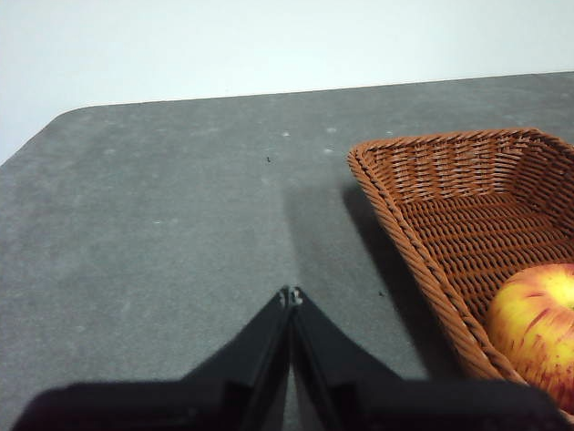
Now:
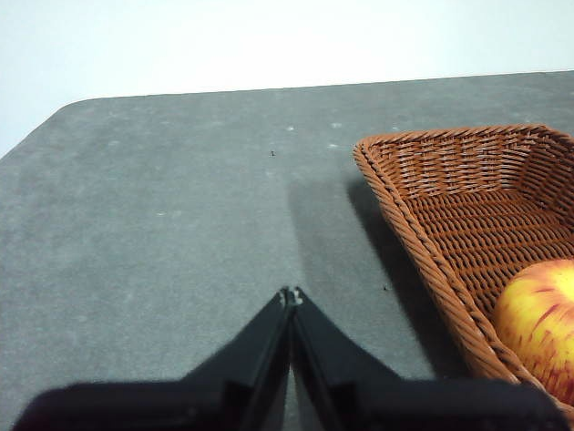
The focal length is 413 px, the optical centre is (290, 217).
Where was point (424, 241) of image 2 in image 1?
[417, 246]
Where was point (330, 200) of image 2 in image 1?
[325, 205]
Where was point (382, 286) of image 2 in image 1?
[377, 291]
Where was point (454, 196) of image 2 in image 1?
[448, 200]
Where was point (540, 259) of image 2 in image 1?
[533, 261]
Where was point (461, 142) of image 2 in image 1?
[454, 147]
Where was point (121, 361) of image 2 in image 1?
[120, 371]
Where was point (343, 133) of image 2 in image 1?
[337, 138]
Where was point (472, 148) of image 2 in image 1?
[465, 152]
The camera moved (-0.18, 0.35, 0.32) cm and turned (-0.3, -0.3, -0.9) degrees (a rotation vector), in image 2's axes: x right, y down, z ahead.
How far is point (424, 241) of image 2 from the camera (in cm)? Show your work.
Same point in image 1: (417, 246)
Lens distortion: small
With the camera's turn undone = (417, 246) rotated by (0.3, 0.3, 0.9) degrees = (419, 246)
Parallax in x = 419 − 424 = -5 px, too small to triangulate
Estimated depth ≈ 24.3 cm
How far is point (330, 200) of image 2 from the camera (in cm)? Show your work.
Same point in image 1: (325, 205)
Lens distortion: small
With the camera's turn undone = (325, 205) rotated by (0.3, 0.3, 0.9) degrees = (327, 203)
Parallax in x = 327 − 330 = -3 px, too small to triangulate
Estimated depth ≈ 40.6 cm
